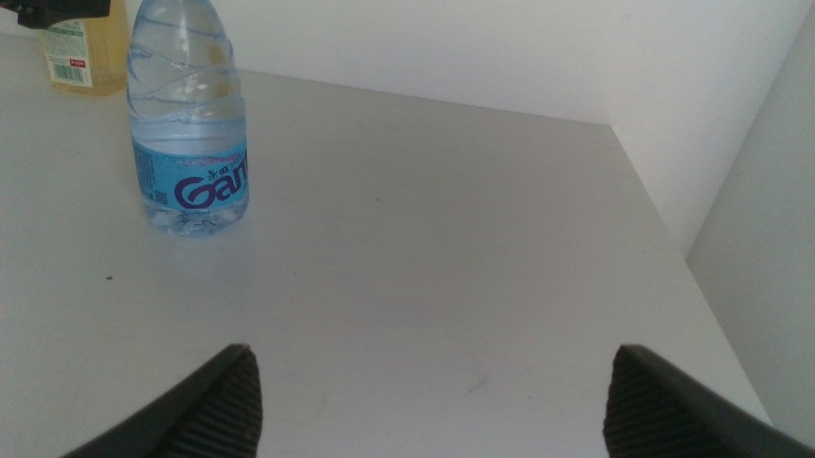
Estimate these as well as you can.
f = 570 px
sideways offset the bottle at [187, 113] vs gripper 12.8 centimetres left, more or less.
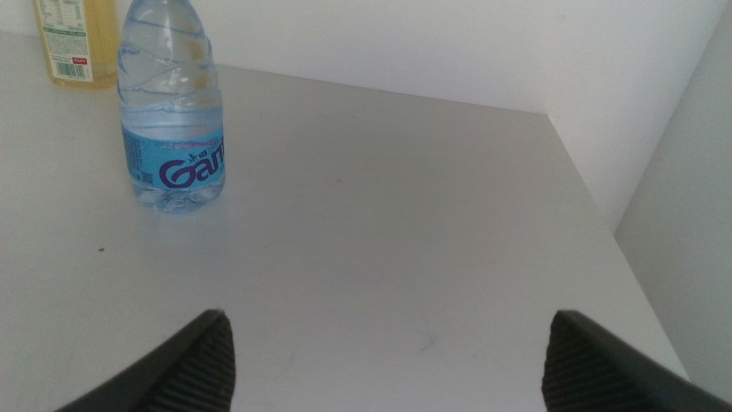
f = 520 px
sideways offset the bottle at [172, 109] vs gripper 12.8 centimetres left, more or less.
